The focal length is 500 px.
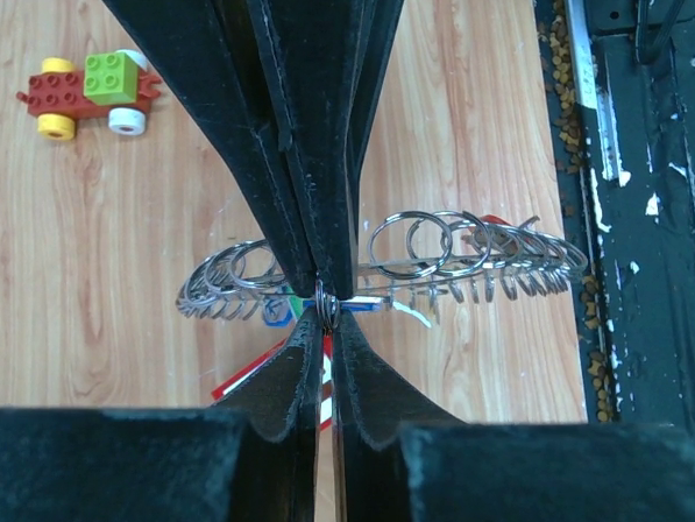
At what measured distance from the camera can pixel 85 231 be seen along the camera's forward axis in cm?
40.3

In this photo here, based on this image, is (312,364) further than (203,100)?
Yes

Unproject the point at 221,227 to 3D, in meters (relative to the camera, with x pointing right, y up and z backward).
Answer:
(-0.098, 0.026, -0.388)

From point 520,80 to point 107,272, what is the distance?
0.350 metres

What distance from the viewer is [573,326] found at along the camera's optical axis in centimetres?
34.8

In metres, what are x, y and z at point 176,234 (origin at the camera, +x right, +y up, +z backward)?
(-0.135, 0.021, -0.392)

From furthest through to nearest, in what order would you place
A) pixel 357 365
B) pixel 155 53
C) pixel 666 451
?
1. pixel 357 365
2. pixel 155 53
3. pixel 666 451

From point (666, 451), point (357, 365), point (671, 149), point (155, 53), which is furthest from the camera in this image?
point (671, 149)

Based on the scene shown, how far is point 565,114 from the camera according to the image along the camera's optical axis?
377 millimetres

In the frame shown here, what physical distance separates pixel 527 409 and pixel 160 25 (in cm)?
33.9

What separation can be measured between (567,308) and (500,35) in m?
0.207

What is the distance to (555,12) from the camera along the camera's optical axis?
15.14 inches

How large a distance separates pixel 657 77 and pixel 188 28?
38.5 cm

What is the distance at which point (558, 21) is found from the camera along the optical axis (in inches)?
15.08

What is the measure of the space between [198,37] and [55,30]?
1.510ft

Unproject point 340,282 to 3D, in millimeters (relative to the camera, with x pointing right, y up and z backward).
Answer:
(-2, -5, -114)

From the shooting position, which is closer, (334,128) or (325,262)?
(334,128)

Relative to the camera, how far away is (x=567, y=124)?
37.7cm

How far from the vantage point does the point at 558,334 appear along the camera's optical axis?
0.348 m

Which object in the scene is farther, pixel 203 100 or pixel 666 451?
pixel 203 100

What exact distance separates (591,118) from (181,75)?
0.357 meters

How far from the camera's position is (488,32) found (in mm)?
379

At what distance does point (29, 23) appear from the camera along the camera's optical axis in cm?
43.5
